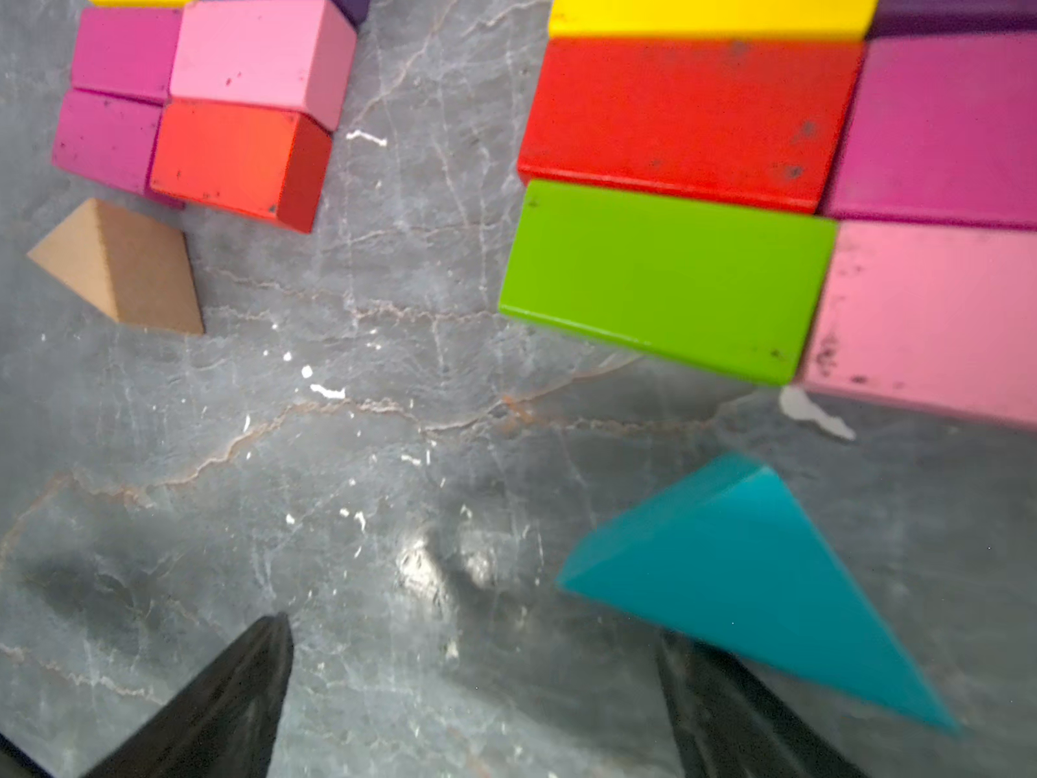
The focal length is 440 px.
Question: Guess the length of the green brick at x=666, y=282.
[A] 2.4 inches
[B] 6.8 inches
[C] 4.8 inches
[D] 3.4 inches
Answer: A

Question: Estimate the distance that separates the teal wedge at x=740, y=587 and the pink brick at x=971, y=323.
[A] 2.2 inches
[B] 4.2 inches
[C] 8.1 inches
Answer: A

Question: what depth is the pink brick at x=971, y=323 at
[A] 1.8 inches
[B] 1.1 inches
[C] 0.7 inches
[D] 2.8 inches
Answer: D

